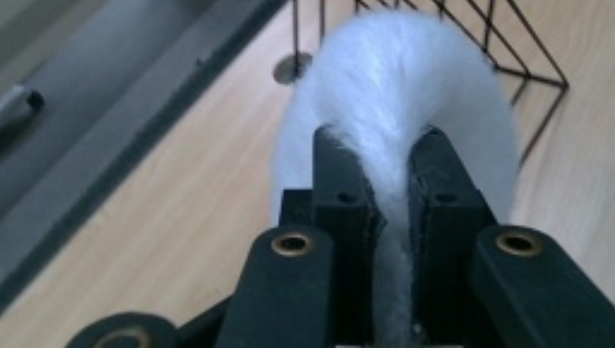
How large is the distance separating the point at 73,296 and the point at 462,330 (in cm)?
48.3

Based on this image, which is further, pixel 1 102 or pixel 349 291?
pixel 1 102

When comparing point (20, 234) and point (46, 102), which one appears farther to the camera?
point (46, 102)

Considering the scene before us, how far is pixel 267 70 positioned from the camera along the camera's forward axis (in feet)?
1.906

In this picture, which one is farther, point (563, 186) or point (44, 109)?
point (44, 109)

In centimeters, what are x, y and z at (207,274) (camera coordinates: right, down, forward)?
(-8.4, 8.5, 45.4)

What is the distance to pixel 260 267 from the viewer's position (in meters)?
0.068

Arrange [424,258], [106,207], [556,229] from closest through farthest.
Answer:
[424,258] → [556,229] → [106,207]

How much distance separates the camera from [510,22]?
497mm

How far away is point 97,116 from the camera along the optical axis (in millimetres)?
1668

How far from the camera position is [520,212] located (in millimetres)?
387

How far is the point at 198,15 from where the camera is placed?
1813mm

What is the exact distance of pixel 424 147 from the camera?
9.6cm

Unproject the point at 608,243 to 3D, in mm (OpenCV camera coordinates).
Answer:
(205, 47, 352)

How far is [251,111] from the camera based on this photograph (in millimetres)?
553

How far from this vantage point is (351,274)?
82mm

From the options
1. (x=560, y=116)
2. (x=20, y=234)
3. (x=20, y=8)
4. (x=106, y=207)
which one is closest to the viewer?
(x=560, y=116)

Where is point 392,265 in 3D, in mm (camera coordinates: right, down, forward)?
(15, 15, 90)

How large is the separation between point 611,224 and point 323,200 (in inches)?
13.78

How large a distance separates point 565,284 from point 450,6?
529 millimetres

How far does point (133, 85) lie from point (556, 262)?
5.787 ft

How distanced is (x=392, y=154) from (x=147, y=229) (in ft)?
1.473
